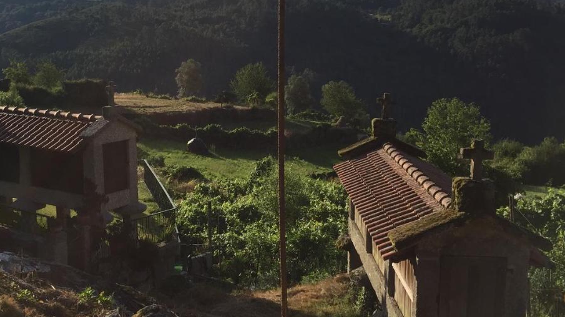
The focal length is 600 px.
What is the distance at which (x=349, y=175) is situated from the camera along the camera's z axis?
44.8 feet

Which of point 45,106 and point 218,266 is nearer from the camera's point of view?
point 218,266

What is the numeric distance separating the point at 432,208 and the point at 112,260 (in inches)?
332

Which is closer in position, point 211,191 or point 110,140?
point 110,140

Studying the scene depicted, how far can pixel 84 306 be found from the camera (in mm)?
9952

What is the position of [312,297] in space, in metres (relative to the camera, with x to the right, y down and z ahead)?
(0.68, 3.21, 14.11)

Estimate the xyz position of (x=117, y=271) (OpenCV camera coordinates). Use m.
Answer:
(-4.04, 2.77, 14.63)

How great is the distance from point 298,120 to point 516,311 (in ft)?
146

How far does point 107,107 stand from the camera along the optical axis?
1415cm

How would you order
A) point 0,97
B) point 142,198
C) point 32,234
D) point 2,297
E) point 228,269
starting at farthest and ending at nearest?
point 0,97
point 142,198
point 228,269
point 32,234
point 2,297

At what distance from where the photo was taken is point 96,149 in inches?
550

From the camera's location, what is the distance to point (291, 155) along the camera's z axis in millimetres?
41920

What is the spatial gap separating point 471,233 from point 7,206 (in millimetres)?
11192

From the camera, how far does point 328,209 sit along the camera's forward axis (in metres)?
22.5

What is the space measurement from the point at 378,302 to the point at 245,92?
53.8 metres

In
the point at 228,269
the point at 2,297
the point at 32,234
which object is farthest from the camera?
the point at 228,269

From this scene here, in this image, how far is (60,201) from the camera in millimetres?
14608

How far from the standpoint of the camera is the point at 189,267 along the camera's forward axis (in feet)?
59.1

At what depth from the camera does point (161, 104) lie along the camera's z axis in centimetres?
5239

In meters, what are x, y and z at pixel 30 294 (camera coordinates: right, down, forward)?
(-4.15, 2.25, 9.74)

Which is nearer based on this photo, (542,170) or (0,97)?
(0,97)

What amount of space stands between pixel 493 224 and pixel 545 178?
153 feet

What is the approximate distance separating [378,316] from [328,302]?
225 cm
